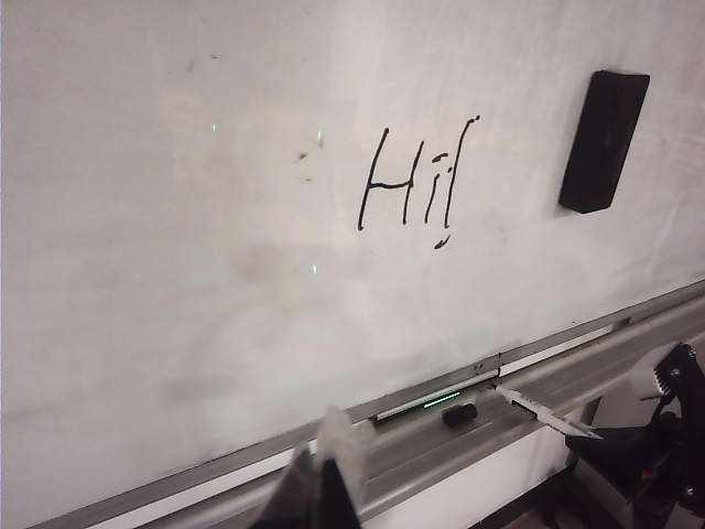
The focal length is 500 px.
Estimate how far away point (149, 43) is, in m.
0.236
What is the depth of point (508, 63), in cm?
37.4
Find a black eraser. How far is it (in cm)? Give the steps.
Location: (615, 96)
Opposite edges: (580, 212), (622, 74)
Apparent size = √((622 - 580)² + (212 - 74)²) = 144 px
True size ≈ 12.6 cm
Depth = focal length × true size / apparent size = 500 × 12.6 / 144 = 43.8 cm
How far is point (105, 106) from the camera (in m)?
0.237
